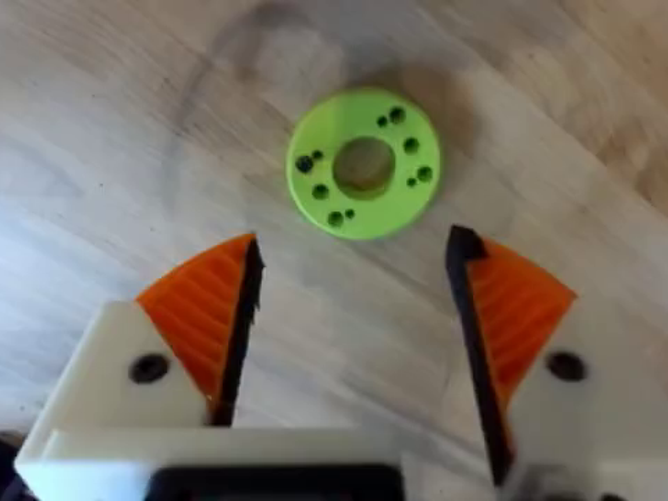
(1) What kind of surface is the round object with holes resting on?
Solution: It is resting on a wooden surface.
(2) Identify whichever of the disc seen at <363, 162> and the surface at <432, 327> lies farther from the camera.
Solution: the surface at <432, 327>
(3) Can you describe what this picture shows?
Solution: A gripper with two white, orange and black fingers is open near a lime green ring with small holes, which lies on a wooden surface.
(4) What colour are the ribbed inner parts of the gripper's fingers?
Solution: The ribbed parts of the fingers are orange.
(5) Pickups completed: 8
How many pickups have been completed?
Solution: 8 pickups have been completed.
